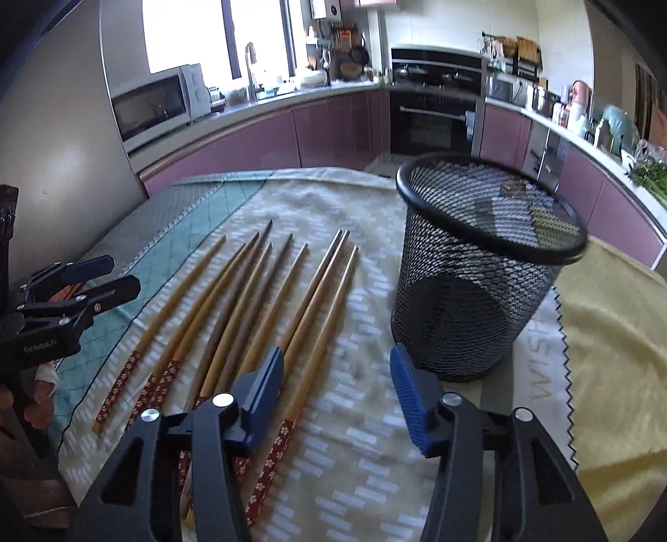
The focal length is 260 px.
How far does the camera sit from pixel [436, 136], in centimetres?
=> 183.3 cm
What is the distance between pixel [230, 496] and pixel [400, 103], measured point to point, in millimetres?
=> 2436 mm
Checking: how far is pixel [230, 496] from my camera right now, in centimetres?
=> 4.0 cm
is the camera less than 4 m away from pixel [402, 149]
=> Yes
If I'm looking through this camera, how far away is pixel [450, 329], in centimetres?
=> 10.5 cm
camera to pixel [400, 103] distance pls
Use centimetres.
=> 173.2 cm
